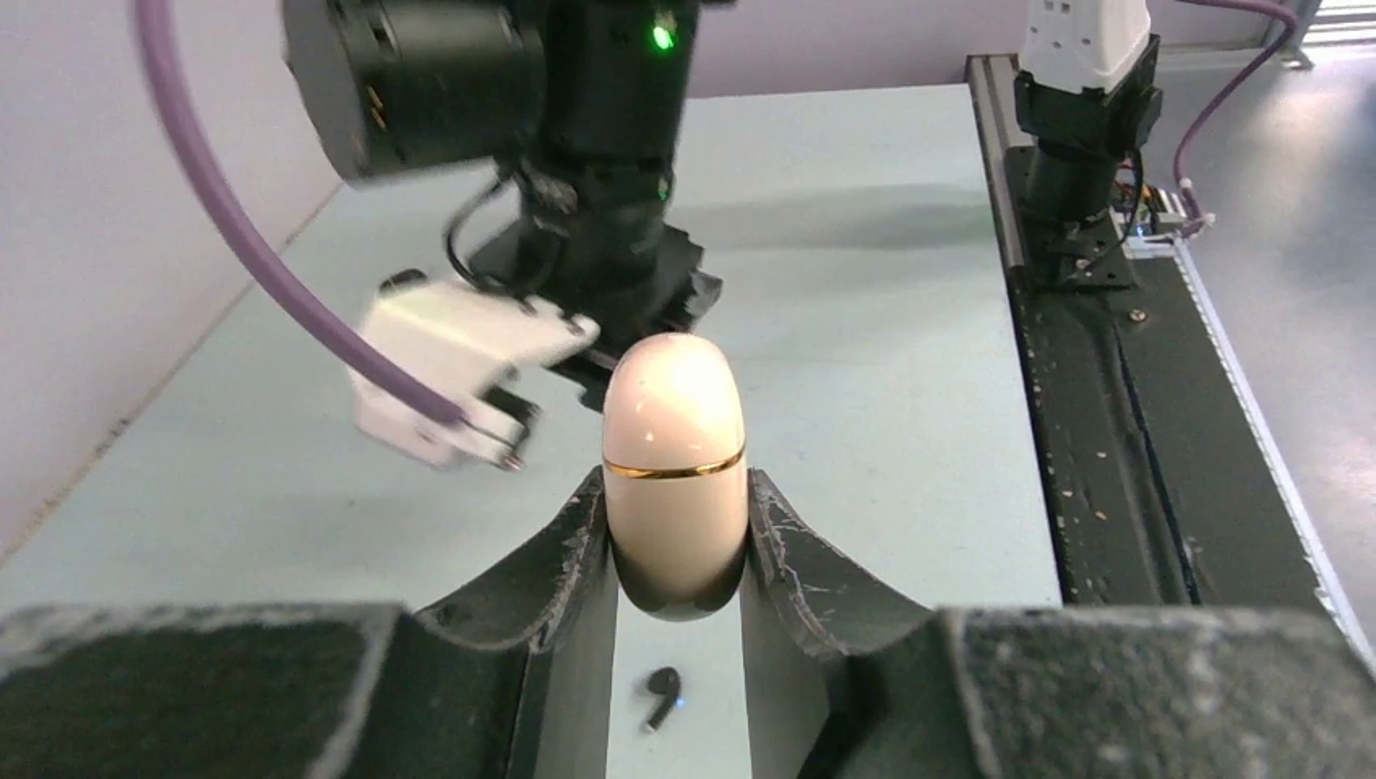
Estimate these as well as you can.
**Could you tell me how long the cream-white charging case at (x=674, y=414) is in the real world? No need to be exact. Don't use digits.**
Four centimetres.

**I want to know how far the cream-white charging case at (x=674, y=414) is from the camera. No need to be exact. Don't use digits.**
Ten centimetres.

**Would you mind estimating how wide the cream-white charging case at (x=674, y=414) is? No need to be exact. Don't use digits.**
Two centimetres.

